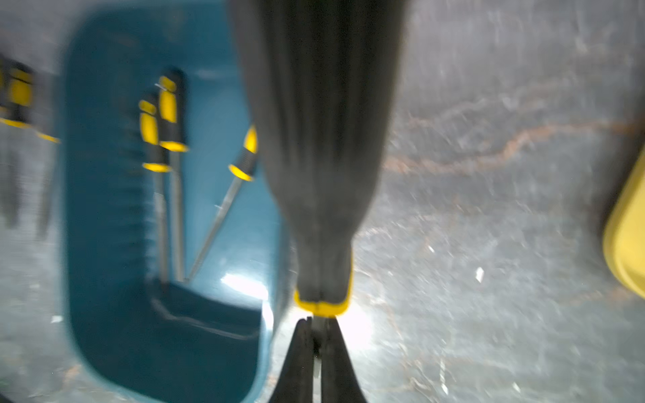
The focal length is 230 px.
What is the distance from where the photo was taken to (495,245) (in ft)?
0.530

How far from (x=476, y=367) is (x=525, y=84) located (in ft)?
0.632

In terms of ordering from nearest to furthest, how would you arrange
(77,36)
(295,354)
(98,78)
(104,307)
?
(295,354) < (77,36) < (98,78) < (104,307)

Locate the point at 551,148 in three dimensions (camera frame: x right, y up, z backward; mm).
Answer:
(157, 33, -150)

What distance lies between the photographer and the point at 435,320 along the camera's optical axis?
0.571 ft

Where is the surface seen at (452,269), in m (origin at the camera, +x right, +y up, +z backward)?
(0.102, -0.048, -0.169)

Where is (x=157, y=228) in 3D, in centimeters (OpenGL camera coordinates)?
(-15.0, -2.5, -21.3)

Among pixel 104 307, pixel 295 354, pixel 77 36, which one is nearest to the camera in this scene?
pixel 295 354

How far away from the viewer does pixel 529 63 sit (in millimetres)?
149

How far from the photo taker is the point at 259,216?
0.192 metres

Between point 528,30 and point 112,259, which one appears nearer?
point 528,30

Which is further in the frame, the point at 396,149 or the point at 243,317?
the point at 243,317

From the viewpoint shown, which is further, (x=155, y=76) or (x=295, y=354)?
(x=155, y=76)

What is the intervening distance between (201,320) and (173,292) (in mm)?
37

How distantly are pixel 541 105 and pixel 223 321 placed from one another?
29.4 centimetres

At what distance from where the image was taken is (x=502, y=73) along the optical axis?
153 millimetres

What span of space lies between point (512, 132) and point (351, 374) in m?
0.178

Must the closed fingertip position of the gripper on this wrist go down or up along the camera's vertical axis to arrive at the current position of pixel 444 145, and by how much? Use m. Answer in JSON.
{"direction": "up", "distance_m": 0.088}

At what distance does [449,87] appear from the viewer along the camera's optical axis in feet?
0.524

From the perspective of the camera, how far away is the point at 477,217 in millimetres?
162

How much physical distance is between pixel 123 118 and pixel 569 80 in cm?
32.8

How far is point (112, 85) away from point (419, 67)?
23.4 centimetres

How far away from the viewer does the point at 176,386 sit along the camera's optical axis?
164 mm

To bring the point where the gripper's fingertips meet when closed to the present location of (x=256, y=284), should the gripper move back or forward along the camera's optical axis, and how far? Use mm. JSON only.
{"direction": "forward", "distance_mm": 104}

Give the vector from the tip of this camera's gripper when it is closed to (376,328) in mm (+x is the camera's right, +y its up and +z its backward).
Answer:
(49, -46, -89)

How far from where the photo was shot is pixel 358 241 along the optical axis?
181 millimetres

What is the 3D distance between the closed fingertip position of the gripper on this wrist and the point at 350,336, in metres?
0.112
